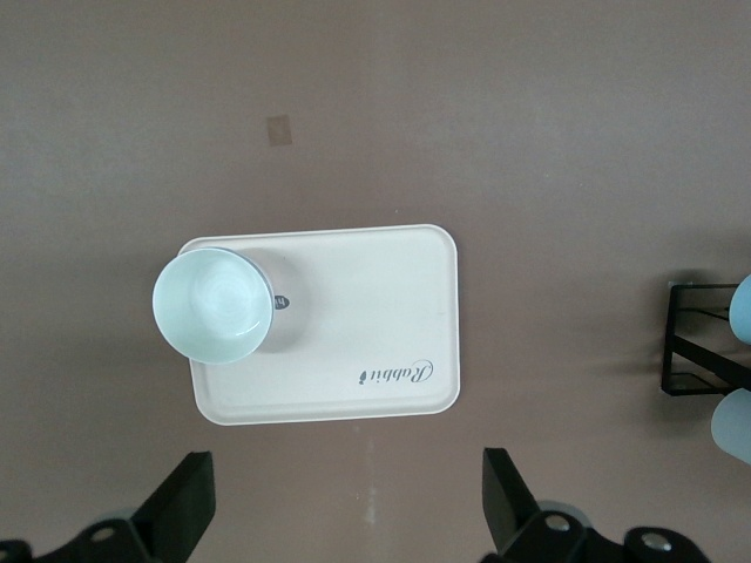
Question: Find the gripper displacement, left-right and up-down in the camera view, that aligns it with the mint cup at [212, 299].
A: right by 7 in and up by 1 in
B: left by 7 in and up by 1 in
Answer: B

Question: Find the distance between the mint cup at [212, 299] and the camera.
A: 20 in
B: 33 in
C: 12 in
D: 55 in
Answer: A

